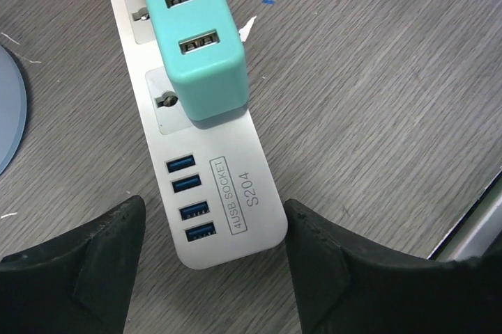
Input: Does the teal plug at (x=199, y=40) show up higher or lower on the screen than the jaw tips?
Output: higher
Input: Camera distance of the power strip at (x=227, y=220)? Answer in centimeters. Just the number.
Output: 12.1
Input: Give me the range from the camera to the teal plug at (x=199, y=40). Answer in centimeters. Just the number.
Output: 9.3
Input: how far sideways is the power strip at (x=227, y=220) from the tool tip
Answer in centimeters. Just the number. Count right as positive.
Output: +0.6
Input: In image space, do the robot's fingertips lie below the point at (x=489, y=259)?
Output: no
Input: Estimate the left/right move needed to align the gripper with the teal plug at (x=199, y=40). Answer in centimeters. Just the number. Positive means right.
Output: -0.3
